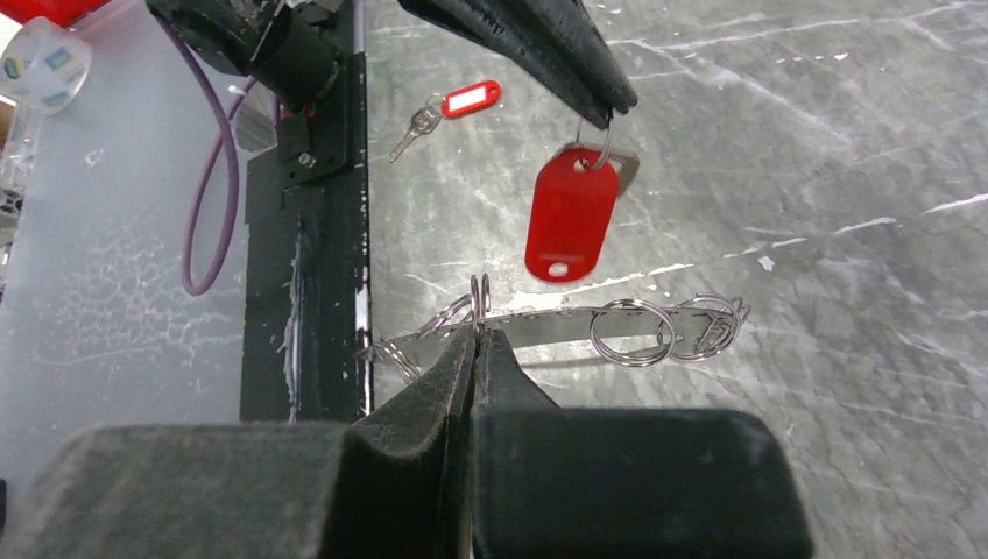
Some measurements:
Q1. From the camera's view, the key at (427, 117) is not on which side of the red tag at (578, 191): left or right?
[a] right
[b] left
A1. [a]

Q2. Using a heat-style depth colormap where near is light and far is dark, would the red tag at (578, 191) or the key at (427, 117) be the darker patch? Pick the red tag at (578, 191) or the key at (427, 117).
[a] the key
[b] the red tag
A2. [a]

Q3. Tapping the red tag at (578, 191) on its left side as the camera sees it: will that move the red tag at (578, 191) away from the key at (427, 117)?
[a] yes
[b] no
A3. [a]

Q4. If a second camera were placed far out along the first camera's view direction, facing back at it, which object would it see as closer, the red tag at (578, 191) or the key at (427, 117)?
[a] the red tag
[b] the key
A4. [b]

